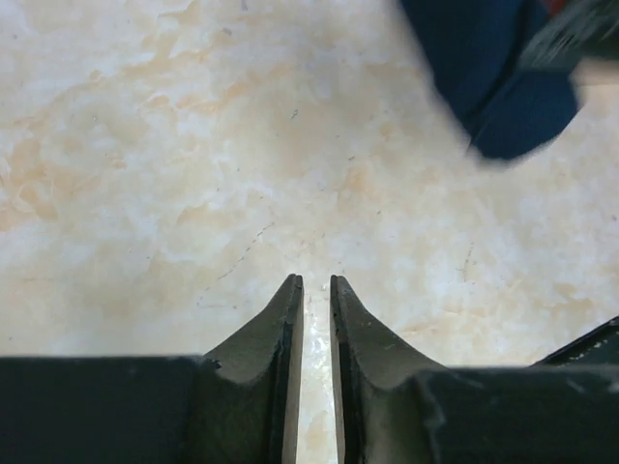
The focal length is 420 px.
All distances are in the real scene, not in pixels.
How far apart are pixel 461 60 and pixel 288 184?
0.423 feet

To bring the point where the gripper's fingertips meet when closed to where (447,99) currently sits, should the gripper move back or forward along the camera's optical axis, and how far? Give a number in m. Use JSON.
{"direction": "forward", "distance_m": 0.049}

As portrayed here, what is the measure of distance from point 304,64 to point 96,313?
20.7cm

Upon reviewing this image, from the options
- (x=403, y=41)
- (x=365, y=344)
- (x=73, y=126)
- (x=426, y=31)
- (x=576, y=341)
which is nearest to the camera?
(x=365, y=344)

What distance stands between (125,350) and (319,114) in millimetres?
192

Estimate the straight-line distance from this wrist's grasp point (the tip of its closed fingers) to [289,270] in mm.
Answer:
117

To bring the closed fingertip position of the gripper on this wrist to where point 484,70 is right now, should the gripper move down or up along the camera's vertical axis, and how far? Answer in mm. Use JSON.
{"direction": "up", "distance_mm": 91}

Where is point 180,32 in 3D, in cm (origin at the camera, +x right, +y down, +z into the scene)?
(-8.1, -12.5, 26.1)

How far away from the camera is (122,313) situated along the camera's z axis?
8.88 inches

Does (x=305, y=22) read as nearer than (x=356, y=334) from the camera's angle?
No

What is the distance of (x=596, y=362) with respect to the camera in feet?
1.169

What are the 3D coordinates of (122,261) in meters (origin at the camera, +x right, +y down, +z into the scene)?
(-0.102, 0.016, 0.230)

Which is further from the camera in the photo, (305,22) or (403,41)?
(403,41)

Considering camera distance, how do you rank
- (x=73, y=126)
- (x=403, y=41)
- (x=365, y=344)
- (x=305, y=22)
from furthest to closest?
(x=403, y=41) → (x=305, y=22) → (x=73, y=126) → (x=365, y=344)

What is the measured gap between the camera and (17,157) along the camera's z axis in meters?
0.218

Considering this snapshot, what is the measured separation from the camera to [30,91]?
8.84 inches

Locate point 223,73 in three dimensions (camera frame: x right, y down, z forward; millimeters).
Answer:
(-55, -102, 268)

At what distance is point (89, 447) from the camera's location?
0.097 ft

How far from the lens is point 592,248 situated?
0.380 m

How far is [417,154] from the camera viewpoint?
31.9 centimetres

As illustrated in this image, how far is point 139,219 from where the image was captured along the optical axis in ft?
0.775

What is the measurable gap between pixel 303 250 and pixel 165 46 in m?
0.152

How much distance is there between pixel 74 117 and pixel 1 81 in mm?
38

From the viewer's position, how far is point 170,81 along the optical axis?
25.4 cm

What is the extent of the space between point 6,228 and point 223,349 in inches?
7.44

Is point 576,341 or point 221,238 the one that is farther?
point 576,341

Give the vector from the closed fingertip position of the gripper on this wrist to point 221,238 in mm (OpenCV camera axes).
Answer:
(-55, -16, 103)
